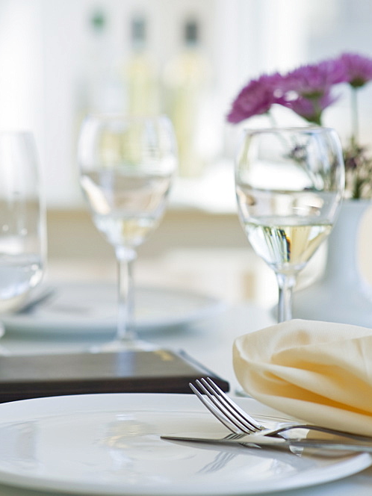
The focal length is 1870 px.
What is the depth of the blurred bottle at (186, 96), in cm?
319.1
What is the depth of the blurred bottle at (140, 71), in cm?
324.9
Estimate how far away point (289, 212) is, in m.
1.267
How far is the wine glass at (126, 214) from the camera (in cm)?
144.5
